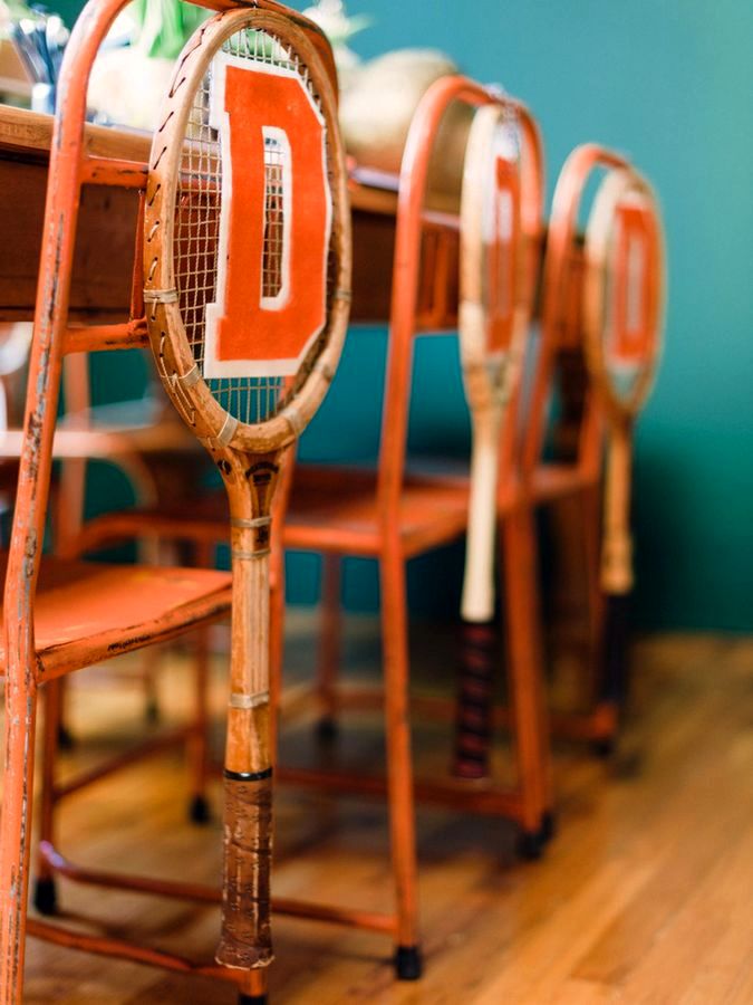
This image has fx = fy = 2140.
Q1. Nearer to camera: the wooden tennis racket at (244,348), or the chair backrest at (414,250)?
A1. The wooden tennis racket

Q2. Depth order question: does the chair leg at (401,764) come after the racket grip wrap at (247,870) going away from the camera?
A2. Yes

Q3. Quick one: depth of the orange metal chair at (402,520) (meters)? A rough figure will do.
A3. Approx. 1.98 m

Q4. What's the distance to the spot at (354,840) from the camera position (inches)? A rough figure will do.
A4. Approx. 88 in

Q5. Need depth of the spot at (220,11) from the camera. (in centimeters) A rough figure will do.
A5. Approx. 154 cm

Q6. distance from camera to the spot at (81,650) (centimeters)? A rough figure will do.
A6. Approx. 150 cm

